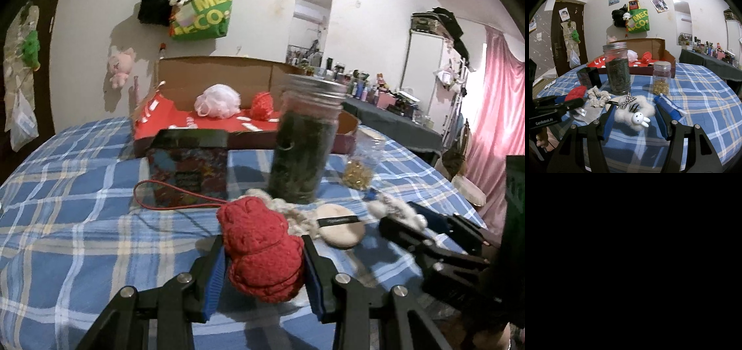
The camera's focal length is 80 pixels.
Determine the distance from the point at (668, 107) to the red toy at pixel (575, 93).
19.2 centimeters
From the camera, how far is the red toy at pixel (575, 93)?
14.2 centimeters
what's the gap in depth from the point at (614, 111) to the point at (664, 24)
85.8 centimeters
